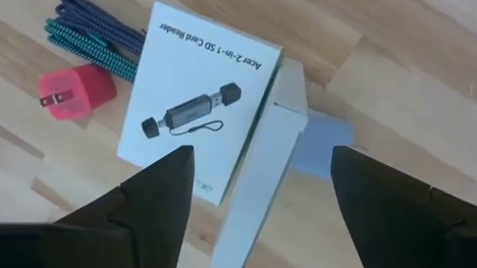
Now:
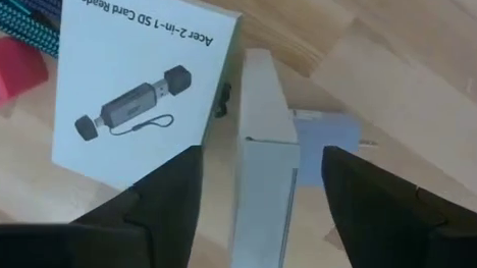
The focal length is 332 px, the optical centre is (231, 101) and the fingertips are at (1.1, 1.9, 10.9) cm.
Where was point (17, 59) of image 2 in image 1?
[96, 80]
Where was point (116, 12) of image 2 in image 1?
[189, 39]
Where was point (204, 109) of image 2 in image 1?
[248, 118]
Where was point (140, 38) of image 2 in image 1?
[203, 60]
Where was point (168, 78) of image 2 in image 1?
[223, 92]
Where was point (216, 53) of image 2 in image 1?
[263, 75]
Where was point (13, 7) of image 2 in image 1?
[95, 41]
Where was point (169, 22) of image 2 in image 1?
[229, 50]
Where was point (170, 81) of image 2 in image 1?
[224, 94]
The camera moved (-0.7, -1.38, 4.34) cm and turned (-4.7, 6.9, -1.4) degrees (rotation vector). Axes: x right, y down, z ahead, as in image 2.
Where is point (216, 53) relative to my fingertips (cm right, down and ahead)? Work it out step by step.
Match in image 1: (263, 75)
Lens distortion: small
Corrected for the turn = (263, 75) rotated by (4.7, -6.9, 1.4) degrees = (224, 48)
Parallax in x = 224 - 216 = 8 px, too small to triangulate
Depth by eye: about 14.8 cm
Right of the camera = (x - centre x) * depth / focal length = (216 - 231) * 14.8 / 332 = -0.7 cm
Down from the camera = (y - centre y) * depth / focal length = (53 - 101) * 14.8 / 332 = -2.1 cm
Offset = (right, down, depth) - fingertips = (-0.7, -2.1, 14.8) - (1.1, 1.9, 10.9) = (-1.8, -4.0, 3.9) cm
Between the fingers? no
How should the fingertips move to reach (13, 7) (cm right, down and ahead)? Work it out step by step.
Match in image 1: (95, 41)
Lens distortion: small
Corrected for the turn = (95, 41) rotated by (4.7, -6.9, 1.4) degrees = (44, 4)
Parallax in x = 44 - 13 = 31 px
Pixels from centre = 44 - 231 = -187 px
Depth = (focal length * move right - pixels from centre * move ahead) / parallax = (332 * (-0.7) - (-187) * 4.34) / 31 = (-232.4 - (-811.58)) / 31 = 579.18 / 31 = 18.7 cm
Right of the camera = (x - centre x) * depth / focal length = (13 - 231) * 18.7 / 332 = -12.3 cm
Down from the camera = (y - centre y) * depth / focal length = (7 - 101) * 18.7 / 332 = -5.3 cm
Offset = (right, down, depth) - fingertips = (-12.3, -5.3, 18.7) - (1.1, 1.9, 10.9) = (-13.4, -7.2, 7.8) cm
Between the fingers? no
